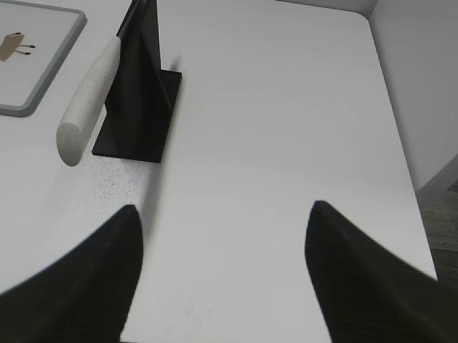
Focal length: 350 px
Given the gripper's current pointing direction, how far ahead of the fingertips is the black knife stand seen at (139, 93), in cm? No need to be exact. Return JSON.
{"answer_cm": 29}
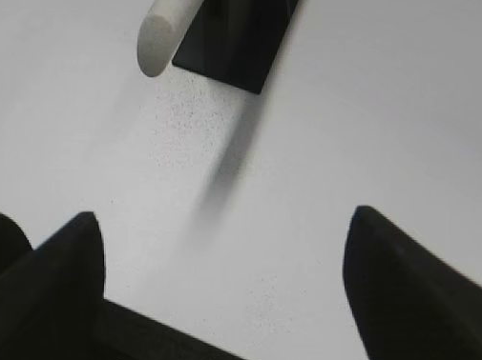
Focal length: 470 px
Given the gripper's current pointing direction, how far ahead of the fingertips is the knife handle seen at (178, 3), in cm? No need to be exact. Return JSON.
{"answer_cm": 14}
